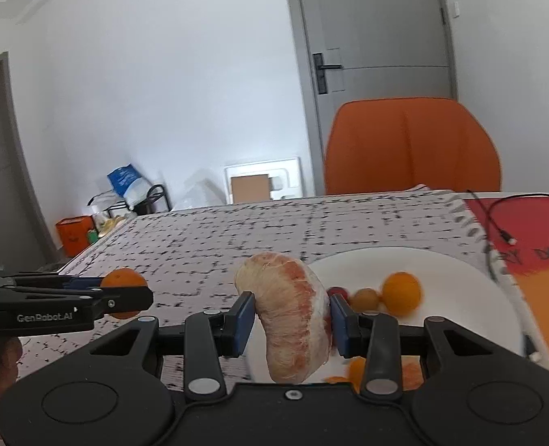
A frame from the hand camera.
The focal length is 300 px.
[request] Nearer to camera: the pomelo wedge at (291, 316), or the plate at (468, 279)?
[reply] The pomelo wedge is nearer the lens.
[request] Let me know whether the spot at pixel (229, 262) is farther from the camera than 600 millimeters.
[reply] No.
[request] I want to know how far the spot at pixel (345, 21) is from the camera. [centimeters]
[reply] About 133.9 centimeters.
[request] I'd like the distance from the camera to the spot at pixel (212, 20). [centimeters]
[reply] The spot at pixel (212, 20) sits about 147.1 centimeters away.
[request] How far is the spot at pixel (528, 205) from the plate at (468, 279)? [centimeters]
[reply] 31.8 centimeters
